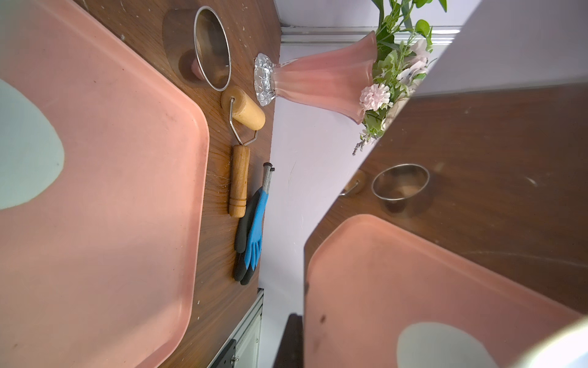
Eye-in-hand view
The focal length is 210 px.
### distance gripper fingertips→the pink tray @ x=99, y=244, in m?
I'd put it at 0.169 m.

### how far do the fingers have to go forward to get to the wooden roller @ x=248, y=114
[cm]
28.4 cm from the fingertips.

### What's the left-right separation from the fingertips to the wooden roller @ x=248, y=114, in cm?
About 7.3 cm to the left.

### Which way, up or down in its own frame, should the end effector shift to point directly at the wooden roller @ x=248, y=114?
It's up.

